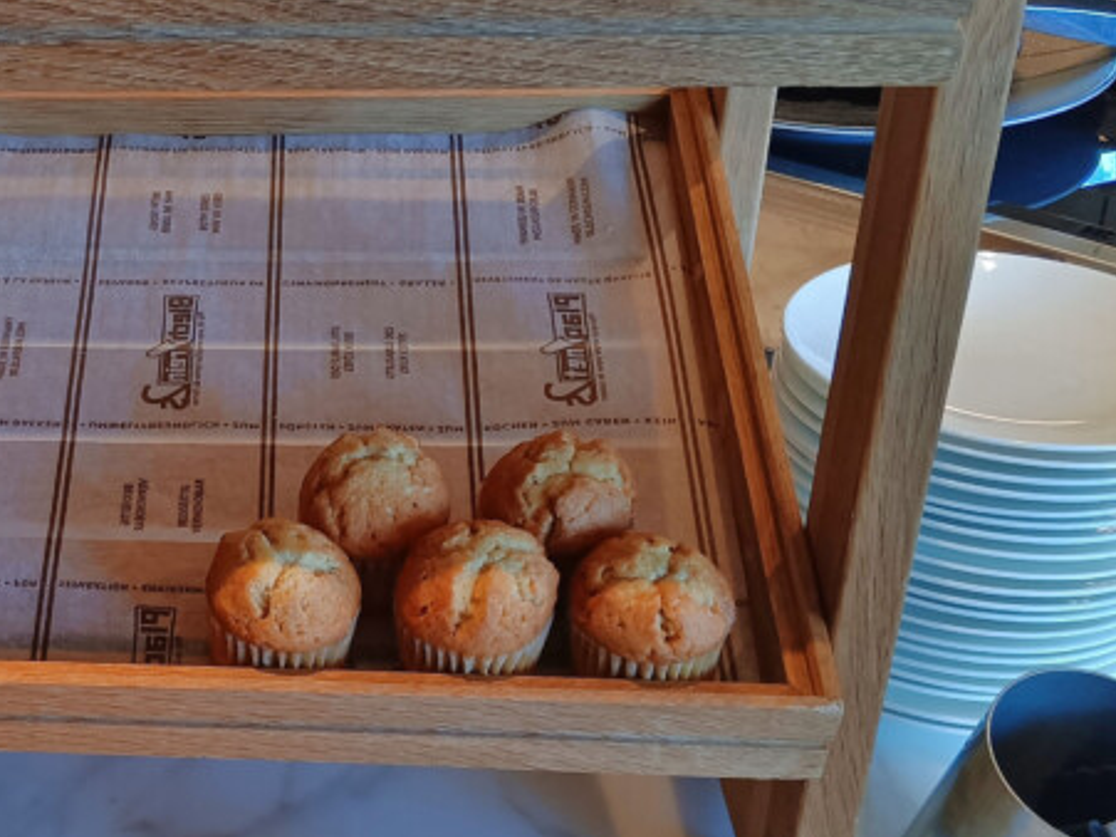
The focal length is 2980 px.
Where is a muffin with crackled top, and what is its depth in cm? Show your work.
Location: (473, 600)
Edges: (402, 637), (550, 563)
Apparent size = √((550 − 402)² + (637 − 563)²) = 165 px
Physical size ≈ 5.5 cm
Depth = focal length × physical size ÷ apparent size = 2980 × 5.5 ÷ 165 = 99.3 cm
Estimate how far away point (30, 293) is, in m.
1.190
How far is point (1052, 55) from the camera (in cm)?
142.3
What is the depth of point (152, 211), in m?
1.232
